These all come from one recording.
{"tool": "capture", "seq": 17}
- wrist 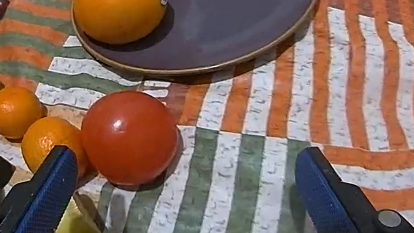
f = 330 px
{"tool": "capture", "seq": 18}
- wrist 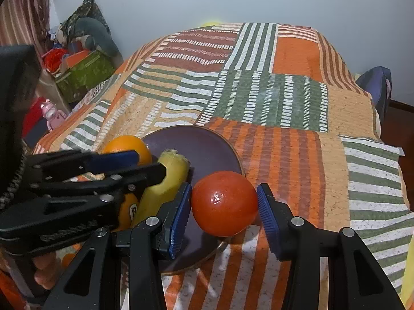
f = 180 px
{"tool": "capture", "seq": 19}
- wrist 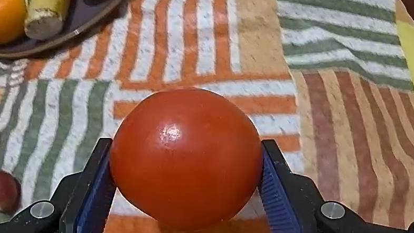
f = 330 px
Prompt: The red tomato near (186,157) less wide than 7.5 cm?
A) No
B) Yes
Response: B

